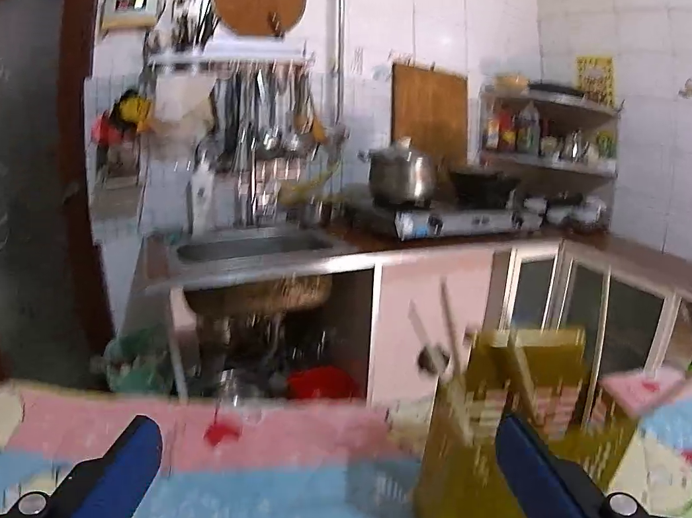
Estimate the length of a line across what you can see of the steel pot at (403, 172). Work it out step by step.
True span: about 23.1 cm
Opposite edges: (368, 177), (435, 172)
Span in the image = sqrt((435 - 368)^2 + (177 - 172)^2) = 67 px
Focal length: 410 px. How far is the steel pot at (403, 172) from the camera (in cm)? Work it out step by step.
Depth = focal length * true span / span in the image = 410 * 23.1 / 67 = 141.4 cm
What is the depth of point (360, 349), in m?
1.304
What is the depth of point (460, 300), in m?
1.428
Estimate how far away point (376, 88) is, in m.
1.541
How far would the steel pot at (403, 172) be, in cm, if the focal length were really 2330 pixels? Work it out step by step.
Depth = focal length * true span / span in the image = 2330 * 23.1 / 67 = 803.3 cm
